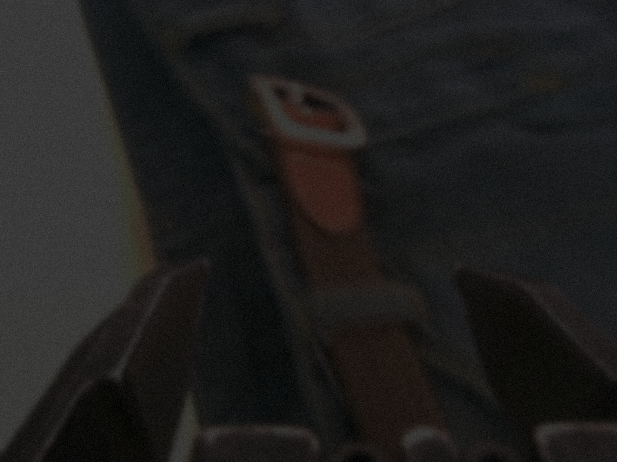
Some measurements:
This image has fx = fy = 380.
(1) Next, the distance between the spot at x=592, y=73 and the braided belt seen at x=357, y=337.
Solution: 18.2 cm
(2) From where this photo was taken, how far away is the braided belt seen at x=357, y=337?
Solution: 13.3 cm
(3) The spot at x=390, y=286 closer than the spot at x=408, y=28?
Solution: Yep
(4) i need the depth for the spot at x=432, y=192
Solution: 17.0 cm
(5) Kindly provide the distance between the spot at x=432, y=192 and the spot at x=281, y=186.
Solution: 6.9 cm
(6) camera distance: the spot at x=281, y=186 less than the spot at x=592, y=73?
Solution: Yep
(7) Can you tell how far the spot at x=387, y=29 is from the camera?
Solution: 20.5 cm
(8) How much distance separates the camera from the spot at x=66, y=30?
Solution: 19.4 cm
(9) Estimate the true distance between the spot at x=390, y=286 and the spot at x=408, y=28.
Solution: 14.7 cm
